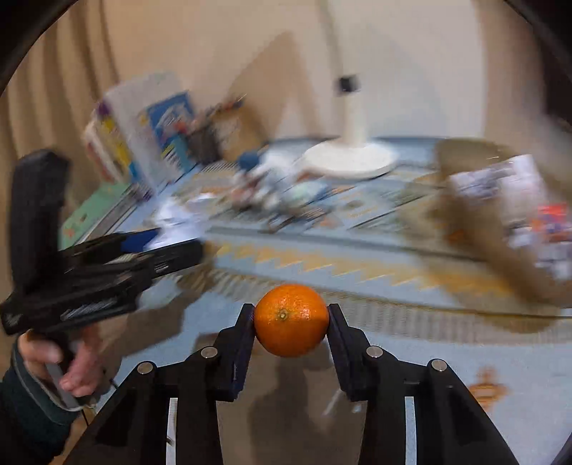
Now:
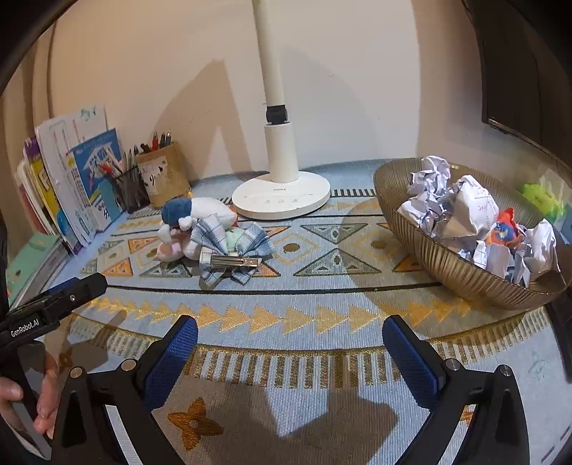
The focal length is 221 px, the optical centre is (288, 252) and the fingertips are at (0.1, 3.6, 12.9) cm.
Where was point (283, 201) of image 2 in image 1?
[350, 164]
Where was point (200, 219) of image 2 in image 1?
[268, 171]
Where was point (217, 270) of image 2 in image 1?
[282, 216]
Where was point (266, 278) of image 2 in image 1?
[326, 227]
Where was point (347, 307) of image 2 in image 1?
[396, 262]
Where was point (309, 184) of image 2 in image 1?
[377, 152]
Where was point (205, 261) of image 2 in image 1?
[271, 207]
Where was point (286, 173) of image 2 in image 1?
[356, 140]
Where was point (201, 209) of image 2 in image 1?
[271, 165]
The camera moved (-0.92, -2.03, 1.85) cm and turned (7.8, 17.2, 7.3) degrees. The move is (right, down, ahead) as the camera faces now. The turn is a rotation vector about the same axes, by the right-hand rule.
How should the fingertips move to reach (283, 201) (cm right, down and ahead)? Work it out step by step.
In image 1: (350, 164)
Lens distortion: too large to triangulate
Depth ≈ 29.8 cm
Right of the camera ≈ -0.7 cm
Down from the camera ≈ -7.1 cm
From the fingertips = (right, down, depth) - fingertips = (-0.7, -7.1, 29.8) - (0.1, 3.6, 12.9) = (-0.8, -10.7, 16.9) cm
Is that point where the fingertips would close? no
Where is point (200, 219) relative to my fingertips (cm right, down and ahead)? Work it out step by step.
In image 1: (268, 171)
Lens distortion: too large to triangulate
Depth ≈ 19.7 cm
Right of the camera ≈ -8.5 cm
Down from the camera ≈ -3.2 cm
From the fingertips = (right, down, depth) - fingertips = (-8.5, -3.2, 19.7) - (0.1, 3.6, 12.9) = (-8.6, -6.8, 6.8) cm
Is that point where the fingertips would close? no
